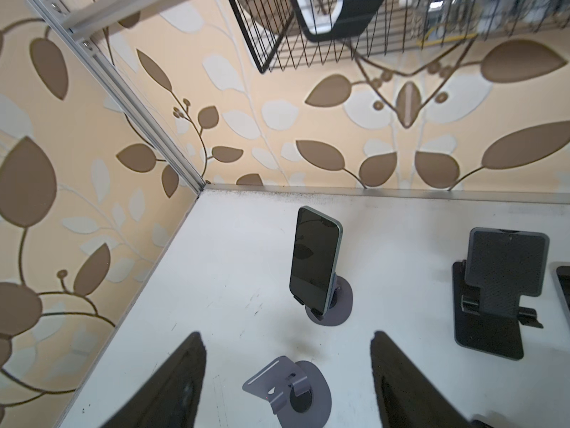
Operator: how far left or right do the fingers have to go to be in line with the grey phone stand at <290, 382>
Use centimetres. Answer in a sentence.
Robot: The TCP must translate sideways to align with the grey phone stand at <290, 382>, by 0.5 centimeters to the right.
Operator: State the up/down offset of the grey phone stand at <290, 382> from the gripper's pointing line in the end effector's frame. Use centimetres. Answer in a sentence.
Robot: Seen from the wrist camera, the grey phone stand at <290, 382> sits off the gripper axis vertically, at 24.6 centimeters down.
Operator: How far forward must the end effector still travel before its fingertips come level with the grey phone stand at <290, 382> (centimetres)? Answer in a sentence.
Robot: Depth-wise, along the approach, the grey phone stand at <290, 382> lies in front of the fingers by 12.2 centimeters.
